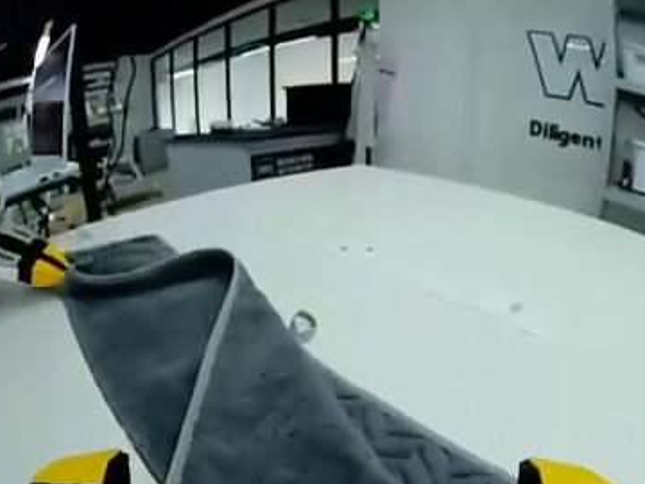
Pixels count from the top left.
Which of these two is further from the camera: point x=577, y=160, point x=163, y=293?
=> Point x=577, y=160
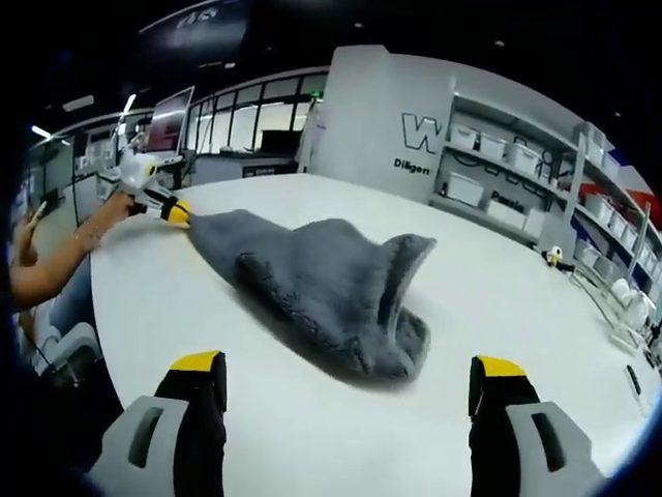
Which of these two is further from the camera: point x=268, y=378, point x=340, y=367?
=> Point x=340, y=367
